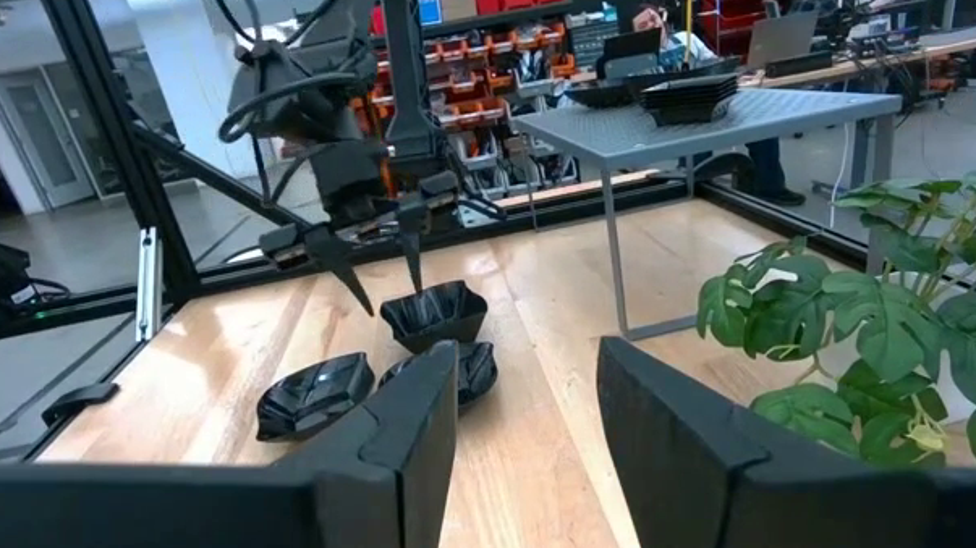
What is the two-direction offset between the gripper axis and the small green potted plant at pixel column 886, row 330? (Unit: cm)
17.5 to the right and 5.1 down
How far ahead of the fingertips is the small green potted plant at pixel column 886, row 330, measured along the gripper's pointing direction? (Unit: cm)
11.1
